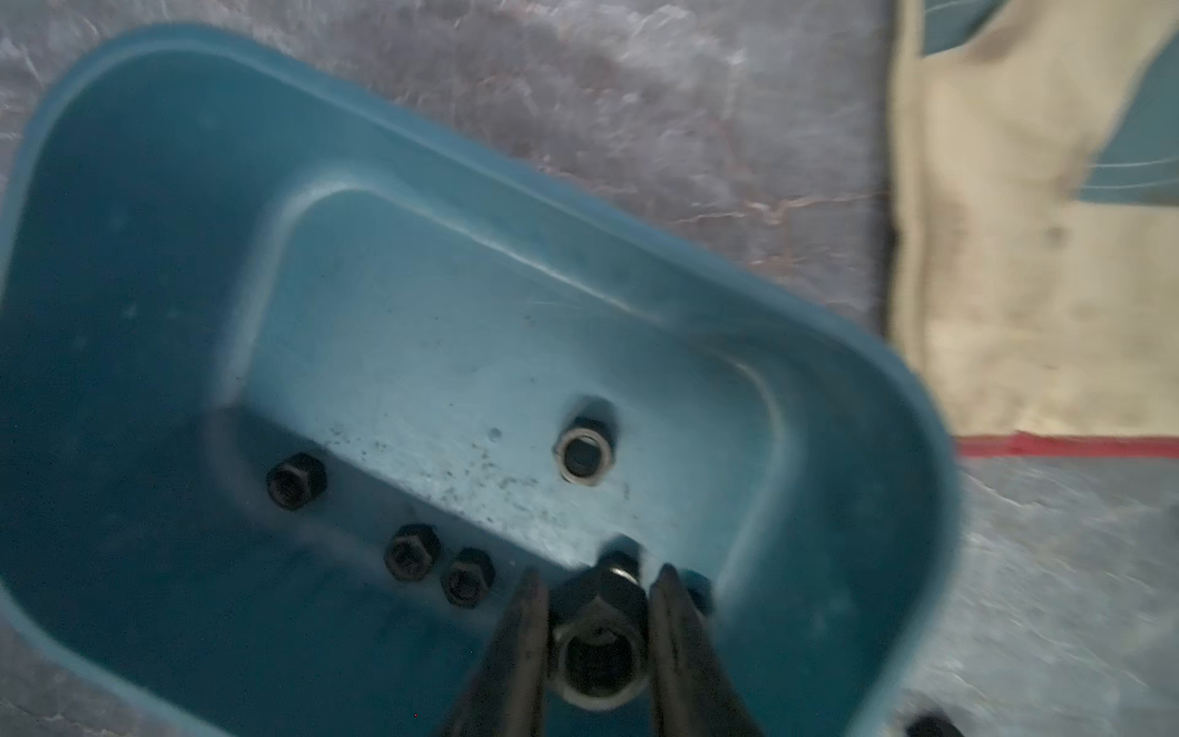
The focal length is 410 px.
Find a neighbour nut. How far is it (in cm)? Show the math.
Pixel: (468, 579)
Opposite edges: (450, 567), (489, 590)
Size in the image = sqrt((489 - 450)**2 + (590 - 567)**2) = 45 px
Actual size ~ 1.7 cm
Depth = focal length * actual size / size in the image = 410 * 1.7 / 45 = 15.5 cm
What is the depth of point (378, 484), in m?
0.166
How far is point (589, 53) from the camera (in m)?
0.146
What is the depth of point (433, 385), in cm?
15.9
